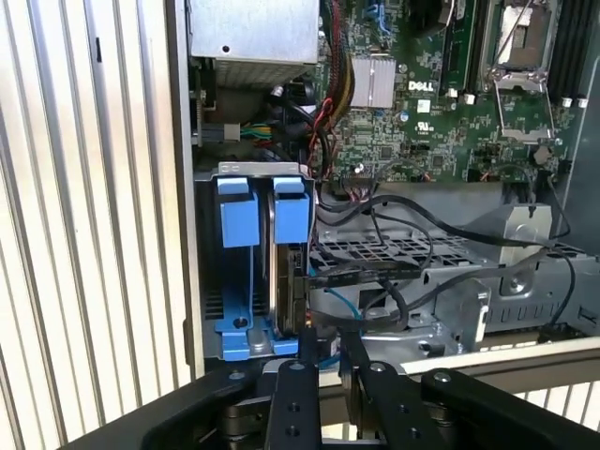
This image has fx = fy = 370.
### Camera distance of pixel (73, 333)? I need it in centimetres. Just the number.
35.0

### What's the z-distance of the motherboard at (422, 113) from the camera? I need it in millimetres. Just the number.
364

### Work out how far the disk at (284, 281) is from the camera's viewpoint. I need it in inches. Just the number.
9.1

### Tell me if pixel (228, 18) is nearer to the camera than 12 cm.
no

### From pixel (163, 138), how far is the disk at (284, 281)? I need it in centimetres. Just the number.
18.6

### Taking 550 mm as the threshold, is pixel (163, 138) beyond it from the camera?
no

